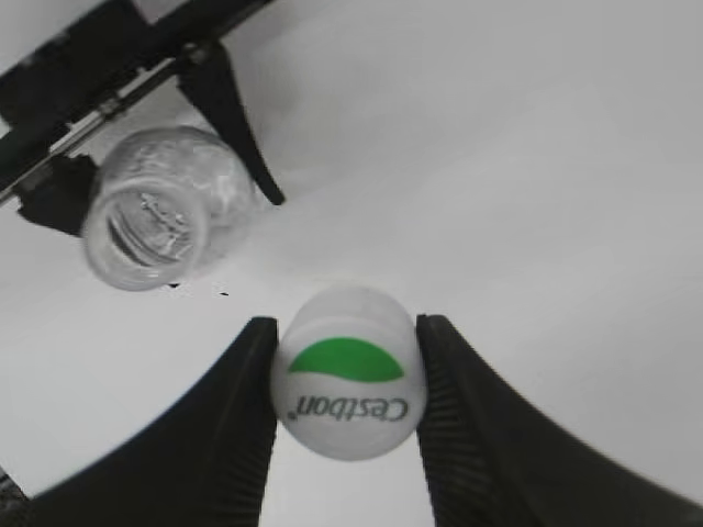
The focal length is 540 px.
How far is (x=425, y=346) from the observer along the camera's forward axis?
104 millimetres

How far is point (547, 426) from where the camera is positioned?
0.08 m

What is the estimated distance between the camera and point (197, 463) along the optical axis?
0.07 meters

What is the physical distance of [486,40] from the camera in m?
0.32

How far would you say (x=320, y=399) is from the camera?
103mm

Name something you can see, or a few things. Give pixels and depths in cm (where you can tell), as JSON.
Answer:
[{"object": "bottle", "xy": [166, 214]}, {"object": "cap", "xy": [350, 370], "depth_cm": 10.1}]

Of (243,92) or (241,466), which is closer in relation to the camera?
(241,466)

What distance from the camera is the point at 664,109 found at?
0.33 metres

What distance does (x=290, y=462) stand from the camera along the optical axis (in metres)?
0.34

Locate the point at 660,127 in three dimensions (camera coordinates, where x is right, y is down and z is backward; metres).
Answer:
(0.188, -0.071, -0.333)

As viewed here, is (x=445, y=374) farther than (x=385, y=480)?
No

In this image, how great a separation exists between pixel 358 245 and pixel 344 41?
120mm

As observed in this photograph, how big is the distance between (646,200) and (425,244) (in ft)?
0.46

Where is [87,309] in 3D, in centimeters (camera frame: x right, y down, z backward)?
(-15.5, 3.8, -31.5)

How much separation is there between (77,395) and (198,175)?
0.20m

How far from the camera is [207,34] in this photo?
0.727ft

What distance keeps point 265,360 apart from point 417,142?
24.4cm

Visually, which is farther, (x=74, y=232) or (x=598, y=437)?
(x=598, y=437)
